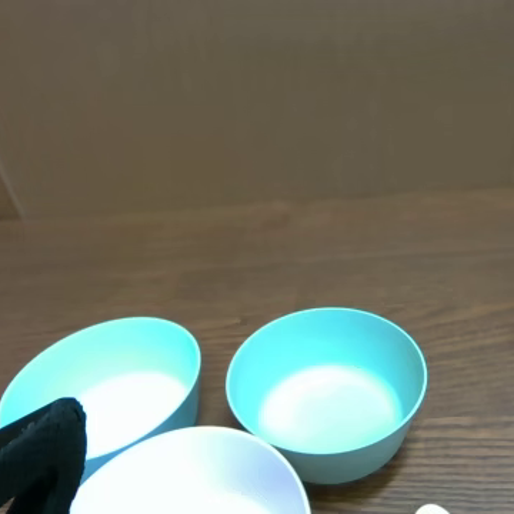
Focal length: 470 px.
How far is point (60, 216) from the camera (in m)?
0.634
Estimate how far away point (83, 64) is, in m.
0.532
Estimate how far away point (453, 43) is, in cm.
51.7
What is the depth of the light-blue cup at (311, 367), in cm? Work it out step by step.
Physical span ≈ 11.7 cm
Endpoints: (264, 326), (399, 445)
Span in the image = √((399 - 264)² + (445 - 326)²) = 180 px
Distance from the camera = focal length × physical span / span in the image = 470 × 11.7 / 180 = 30.6 cm
